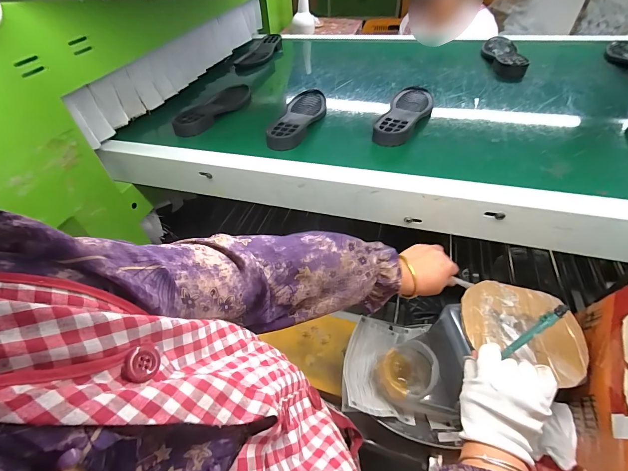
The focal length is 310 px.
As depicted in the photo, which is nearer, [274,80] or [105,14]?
[105,14]

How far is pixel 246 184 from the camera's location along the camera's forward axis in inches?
22.39

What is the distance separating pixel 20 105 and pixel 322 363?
2.183 ft

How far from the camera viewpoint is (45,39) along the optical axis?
0.468m

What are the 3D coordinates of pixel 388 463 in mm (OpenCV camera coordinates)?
(127, 392, 530)

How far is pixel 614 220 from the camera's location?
419 mm

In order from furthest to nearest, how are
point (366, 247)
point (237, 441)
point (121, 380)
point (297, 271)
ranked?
point (366, 247), point (297, 271), point (237, 441), point (121, 380)

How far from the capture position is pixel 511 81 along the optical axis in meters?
0.742

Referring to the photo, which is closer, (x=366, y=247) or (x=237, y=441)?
(x=237, y=441)

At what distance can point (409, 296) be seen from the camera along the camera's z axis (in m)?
0.469

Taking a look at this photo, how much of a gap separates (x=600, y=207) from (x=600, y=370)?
0.690 ft

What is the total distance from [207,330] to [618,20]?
2.373 m

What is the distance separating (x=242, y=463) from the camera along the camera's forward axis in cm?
20.6

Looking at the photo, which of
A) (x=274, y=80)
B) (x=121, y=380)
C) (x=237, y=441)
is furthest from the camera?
(x=274, y=80)

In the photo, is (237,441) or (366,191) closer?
(237,441)

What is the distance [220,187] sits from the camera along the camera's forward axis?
1.962 feet

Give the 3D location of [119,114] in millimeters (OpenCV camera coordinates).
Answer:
(-424, -264, 659)

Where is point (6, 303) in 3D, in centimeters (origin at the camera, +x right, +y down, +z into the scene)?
(-16.8, 3.7, 16.3)

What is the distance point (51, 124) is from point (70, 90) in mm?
73

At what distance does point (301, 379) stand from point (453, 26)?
143.3 centimetres

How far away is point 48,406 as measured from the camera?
0.493 feet

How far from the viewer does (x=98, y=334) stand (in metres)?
0.186

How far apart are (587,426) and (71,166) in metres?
0.875
